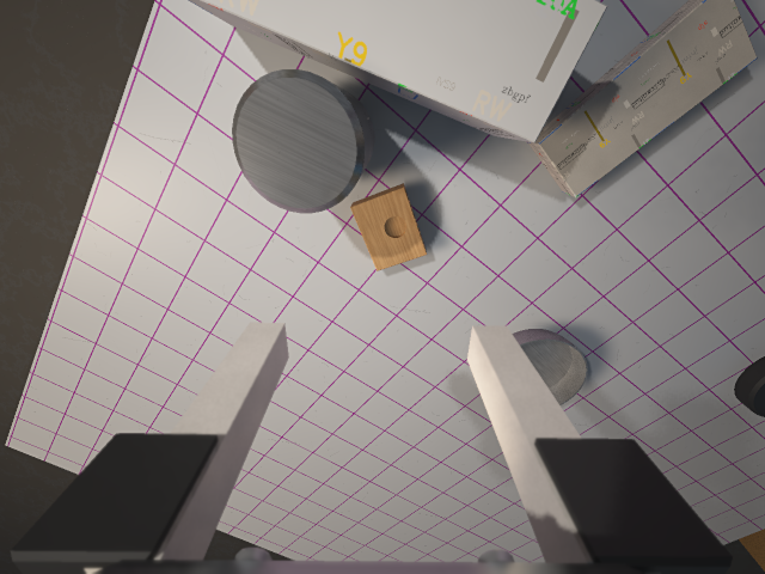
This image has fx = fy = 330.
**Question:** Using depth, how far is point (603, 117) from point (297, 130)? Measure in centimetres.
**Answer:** 22.4 cm

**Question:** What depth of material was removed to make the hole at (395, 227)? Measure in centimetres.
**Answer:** 0.5 cm

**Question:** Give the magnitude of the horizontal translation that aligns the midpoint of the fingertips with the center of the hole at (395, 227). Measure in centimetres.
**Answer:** 0.9 cm

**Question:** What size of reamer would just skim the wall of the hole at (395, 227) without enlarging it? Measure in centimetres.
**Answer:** 2.0 cm

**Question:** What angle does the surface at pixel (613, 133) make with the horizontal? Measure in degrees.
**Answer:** 0°

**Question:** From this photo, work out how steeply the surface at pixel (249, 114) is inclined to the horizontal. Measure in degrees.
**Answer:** 0°

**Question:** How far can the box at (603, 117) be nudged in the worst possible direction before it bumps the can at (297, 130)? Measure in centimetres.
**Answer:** 12.7 cm

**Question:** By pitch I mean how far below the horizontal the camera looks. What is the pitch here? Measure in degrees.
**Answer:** 63°

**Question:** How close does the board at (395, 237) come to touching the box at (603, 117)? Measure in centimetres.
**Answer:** 10.7 cm

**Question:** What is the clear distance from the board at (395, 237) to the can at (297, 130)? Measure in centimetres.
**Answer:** 1.9 cm

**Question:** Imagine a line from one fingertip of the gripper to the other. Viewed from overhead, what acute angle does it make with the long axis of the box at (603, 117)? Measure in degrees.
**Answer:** 45°

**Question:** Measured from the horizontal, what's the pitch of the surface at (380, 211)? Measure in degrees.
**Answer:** 0°

